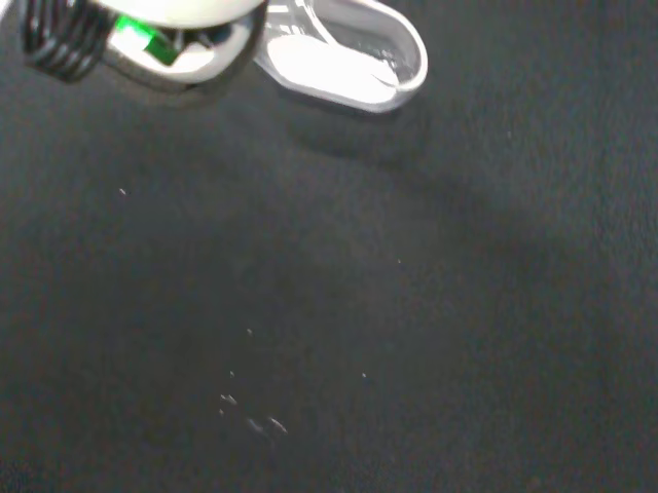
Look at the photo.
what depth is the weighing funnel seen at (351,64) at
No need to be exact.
Approx. 0.22 meters
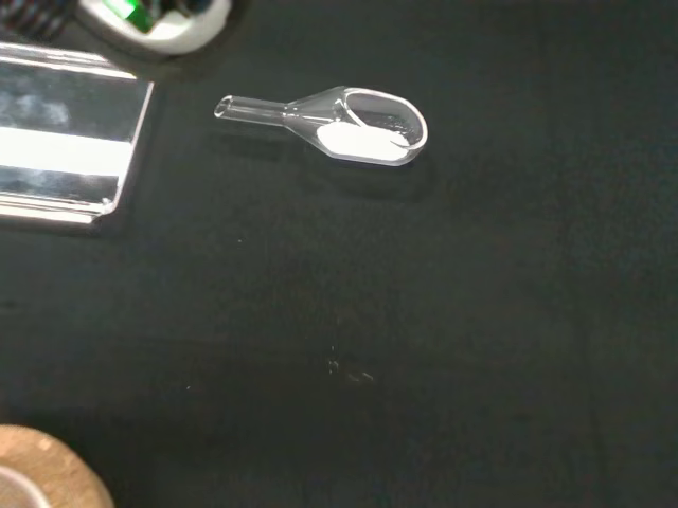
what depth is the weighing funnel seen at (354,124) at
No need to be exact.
Approx. 0.32 meters
